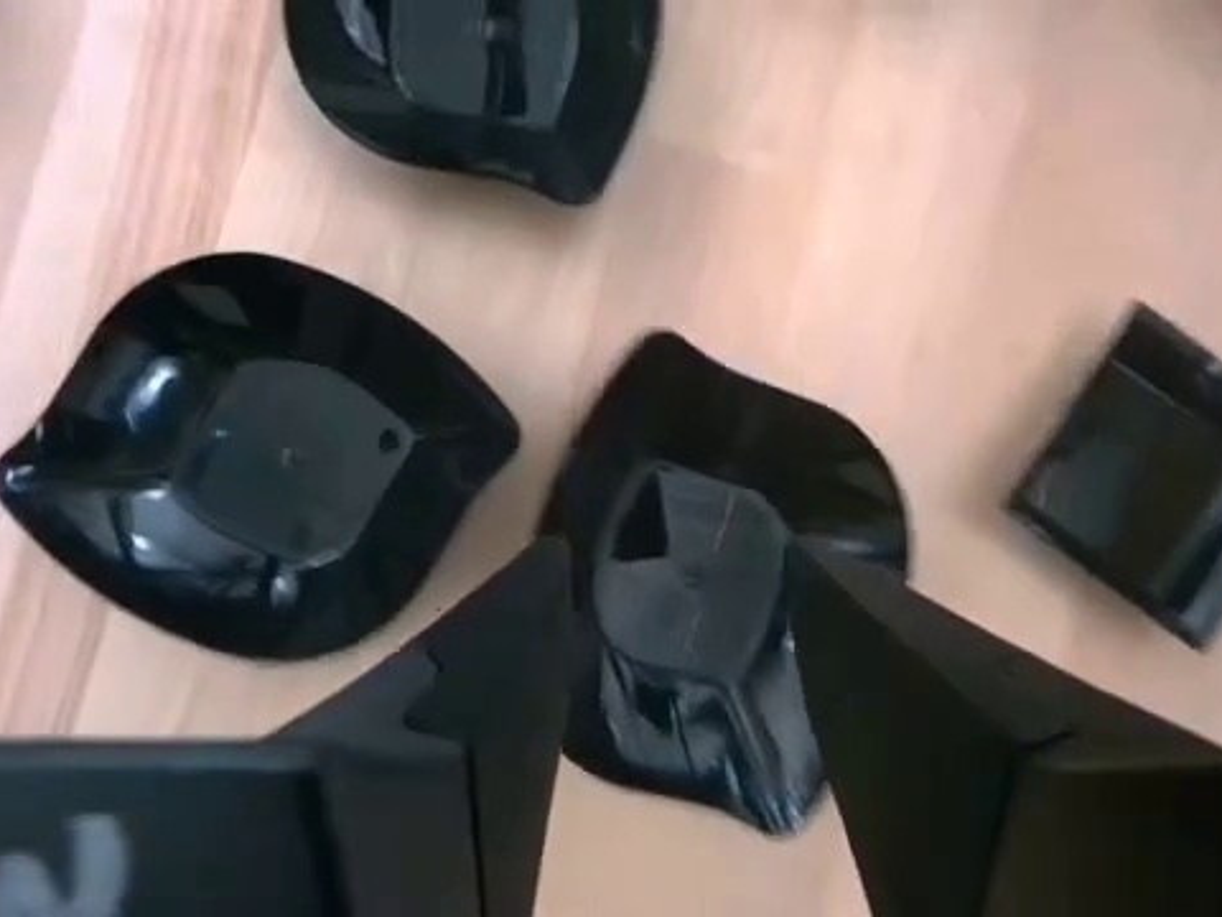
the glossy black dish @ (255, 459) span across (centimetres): 8.8
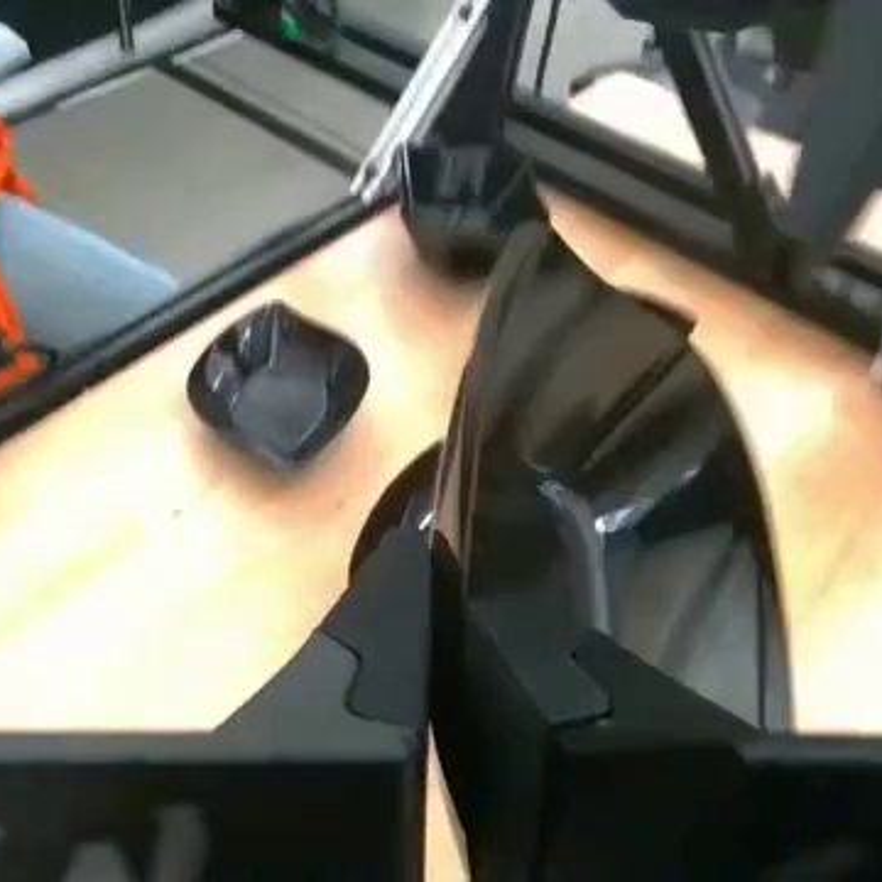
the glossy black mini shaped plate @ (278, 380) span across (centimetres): 7.9
